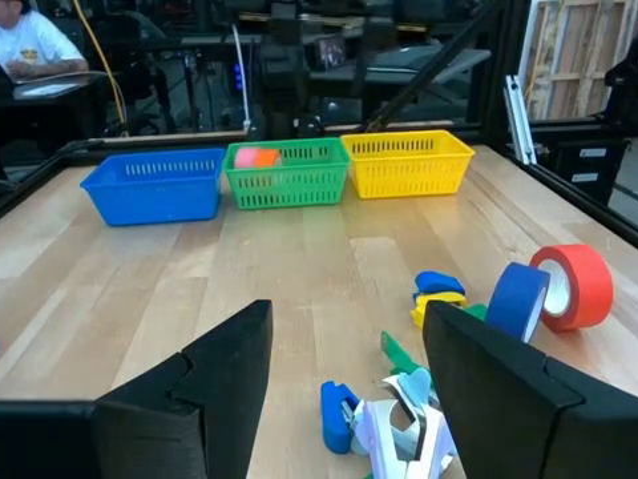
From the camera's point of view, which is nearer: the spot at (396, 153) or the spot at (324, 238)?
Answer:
the spot at (324, 238)
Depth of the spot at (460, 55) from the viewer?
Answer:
698mm
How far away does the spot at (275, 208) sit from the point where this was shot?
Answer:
529mm
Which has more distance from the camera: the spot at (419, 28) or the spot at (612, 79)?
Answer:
the spot at (612, 79)
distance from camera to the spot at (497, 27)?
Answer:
667mm
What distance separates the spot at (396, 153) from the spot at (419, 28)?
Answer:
223mm
